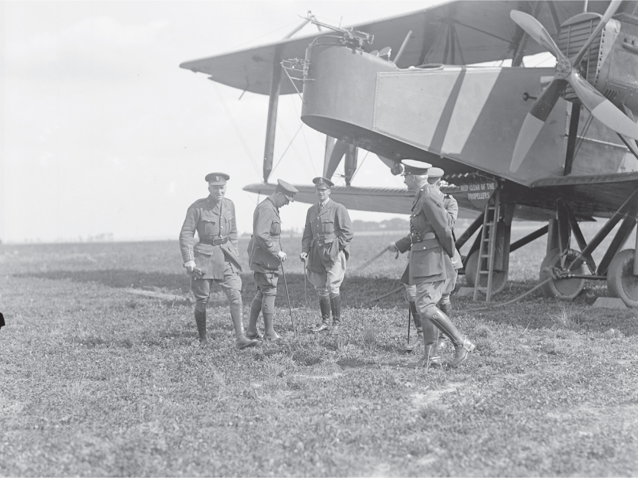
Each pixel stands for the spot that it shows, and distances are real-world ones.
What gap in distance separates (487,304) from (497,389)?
17.8 ft

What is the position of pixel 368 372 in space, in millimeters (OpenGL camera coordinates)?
(457, -1233, -5570)

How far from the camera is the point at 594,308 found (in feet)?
32.1

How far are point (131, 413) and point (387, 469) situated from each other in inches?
82.0

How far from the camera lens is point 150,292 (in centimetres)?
1376

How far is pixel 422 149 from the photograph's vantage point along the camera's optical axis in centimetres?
995

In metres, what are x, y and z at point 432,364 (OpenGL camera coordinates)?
(1.07, -1.19, -5.72)

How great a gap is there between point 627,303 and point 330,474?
27.1ft

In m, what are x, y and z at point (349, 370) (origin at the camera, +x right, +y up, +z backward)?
(0.29, -1.25, -5.73)

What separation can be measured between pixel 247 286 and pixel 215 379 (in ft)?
29.6

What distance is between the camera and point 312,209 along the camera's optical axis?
8.55 m

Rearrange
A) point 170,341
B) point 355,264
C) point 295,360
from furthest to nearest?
point 355,264 → point 170,341 → point 295,360

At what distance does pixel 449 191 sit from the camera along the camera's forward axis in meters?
11.8

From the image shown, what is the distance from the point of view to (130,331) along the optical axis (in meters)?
8.15

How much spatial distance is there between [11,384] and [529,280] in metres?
12.1

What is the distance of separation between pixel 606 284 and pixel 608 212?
1816 mm

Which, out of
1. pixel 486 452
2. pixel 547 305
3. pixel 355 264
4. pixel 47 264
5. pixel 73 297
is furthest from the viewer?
pixel 47 264

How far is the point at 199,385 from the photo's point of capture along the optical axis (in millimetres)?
5270

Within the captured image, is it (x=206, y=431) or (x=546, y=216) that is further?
(x=546, y=216)

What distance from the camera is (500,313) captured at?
927 cm

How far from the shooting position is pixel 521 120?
10.8 m

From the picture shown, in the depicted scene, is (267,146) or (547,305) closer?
(547,305)

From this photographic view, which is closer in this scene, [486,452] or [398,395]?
[486,452]
